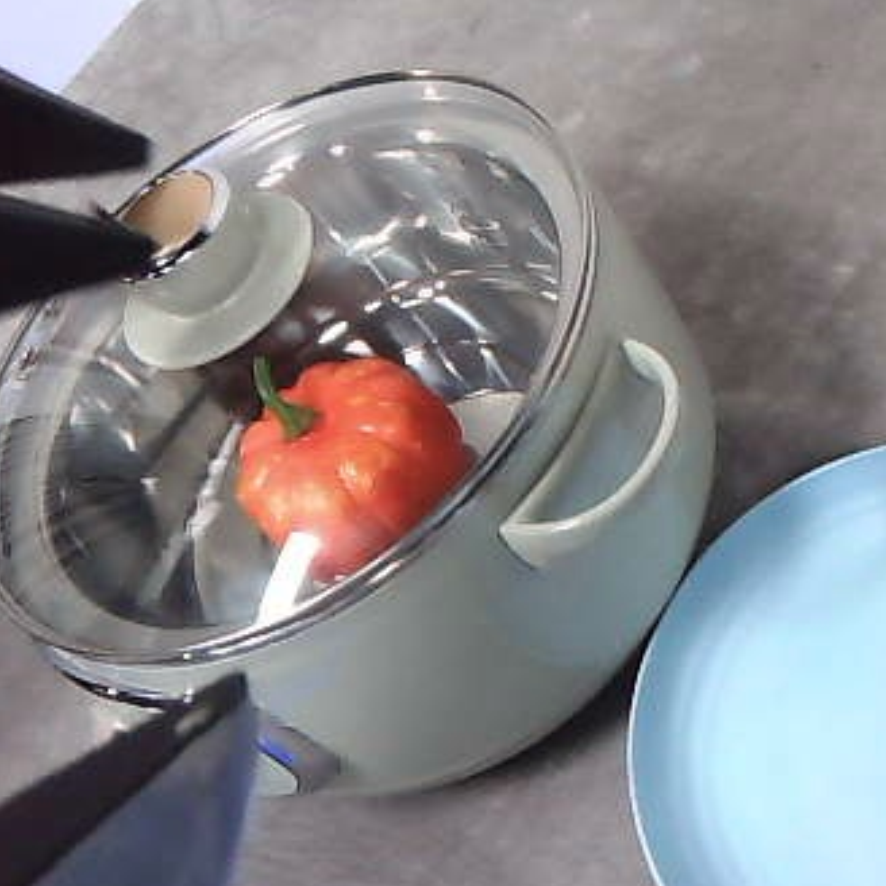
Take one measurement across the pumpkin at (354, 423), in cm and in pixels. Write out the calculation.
Physical size ≈ 7.4 cm
Endpoints: (257, 521), (408, 370)
Size in the image = √((408 − 257)² + (521 − 370)²) = 214 px
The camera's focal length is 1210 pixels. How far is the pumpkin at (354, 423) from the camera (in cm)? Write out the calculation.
Depth = focal length × physical size / size in the image = 1210 × 7.4 / 214 = 41.8 cm
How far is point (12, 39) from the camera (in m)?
1.50
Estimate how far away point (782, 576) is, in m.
0.43
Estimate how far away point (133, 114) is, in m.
0.82
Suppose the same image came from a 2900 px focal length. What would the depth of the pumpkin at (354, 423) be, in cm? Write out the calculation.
Depth = focal length × physical size / size in the image = 2900 × 7.4 / 214 = 100.3 cm
